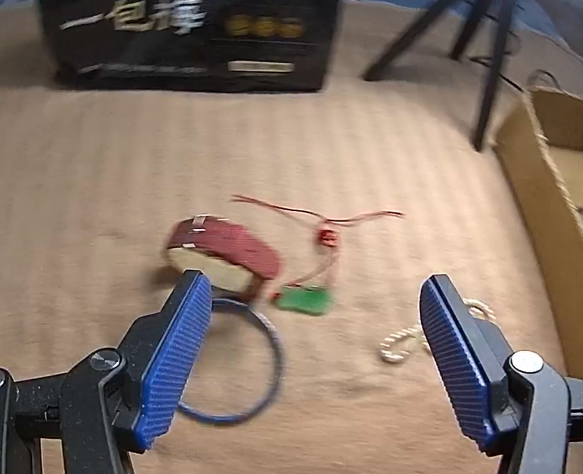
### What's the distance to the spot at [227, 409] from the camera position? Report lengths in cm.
20.5 cm

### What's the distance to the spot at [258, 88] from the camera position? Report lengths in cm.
31.8 cm

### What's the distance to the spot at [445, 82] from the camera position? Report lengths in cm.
37.2 cm

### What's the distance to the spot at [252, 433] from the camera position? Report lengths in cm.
20.0 cm

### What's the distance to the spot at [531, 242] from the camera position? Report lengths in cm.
28.7 cm

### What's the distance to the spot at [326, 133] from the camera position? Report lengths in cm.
30.9 cm

